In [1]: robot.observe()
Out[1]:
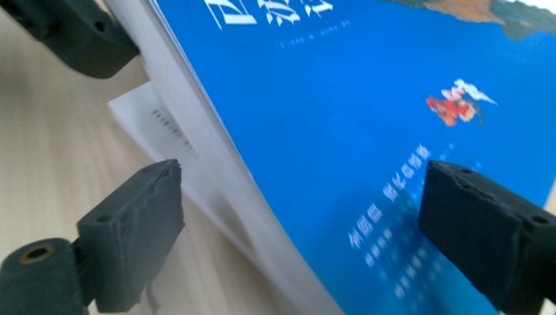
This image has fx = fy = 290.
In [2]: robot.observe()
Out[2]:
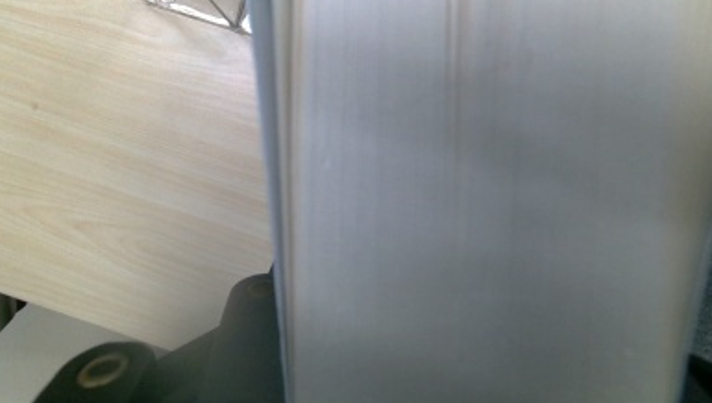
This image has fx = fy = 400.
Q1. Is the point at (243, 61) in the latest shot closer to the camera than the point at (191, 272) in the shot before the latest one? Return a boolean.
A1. false

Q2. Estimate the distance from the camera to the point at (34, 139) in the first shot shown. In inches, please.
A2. 5.5

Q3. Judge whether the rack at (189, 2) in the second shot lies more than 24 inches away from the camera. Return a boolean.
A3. false

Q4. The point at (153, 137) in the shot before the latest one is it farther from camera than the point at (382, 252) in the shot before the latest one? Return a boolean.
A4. true

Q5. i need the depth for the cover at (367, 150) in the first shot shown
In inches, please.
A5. 3.8

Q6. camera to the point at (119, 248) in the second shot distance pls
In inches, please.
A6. 12.6

